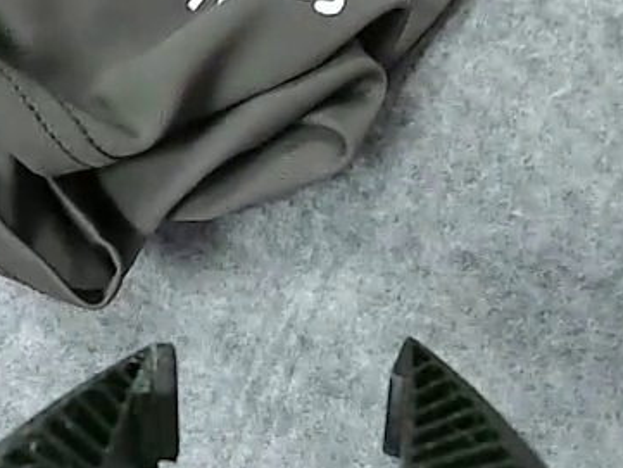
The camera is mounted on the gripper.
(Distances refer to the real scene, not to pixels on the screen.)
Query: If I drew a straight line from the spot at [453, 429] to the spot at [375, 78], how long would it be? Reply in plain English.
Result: I get 4.1 in.
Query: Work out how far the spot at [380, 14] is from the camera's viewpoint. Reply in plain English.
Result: 7.3 in from the camera.
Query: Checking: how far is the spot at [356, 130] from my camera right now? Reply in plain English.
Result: I'd say 7.5 in.
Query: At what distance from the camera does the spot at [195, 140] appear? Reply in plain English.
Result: Maybe 7.2 in.
